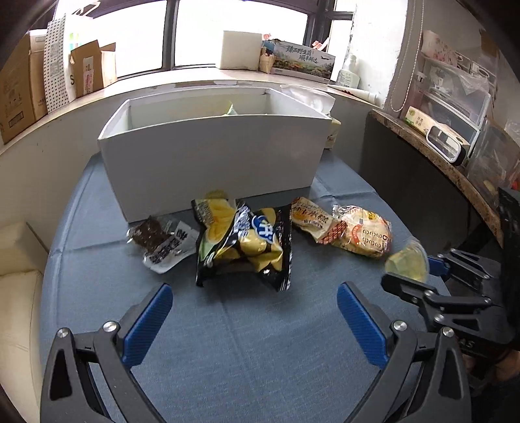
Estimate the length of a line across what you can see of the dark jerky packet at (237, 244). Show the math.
Physical size ≈ 9.3 cm
Edge pixels: (197, 242), (290, 248)
Size in the image = √((290 - 197)² + (248 - 242)²) = 93 px
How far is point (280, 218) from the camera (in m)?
0.219
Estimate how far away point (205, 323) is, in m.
0.161
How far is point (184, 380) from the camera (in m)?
0.122
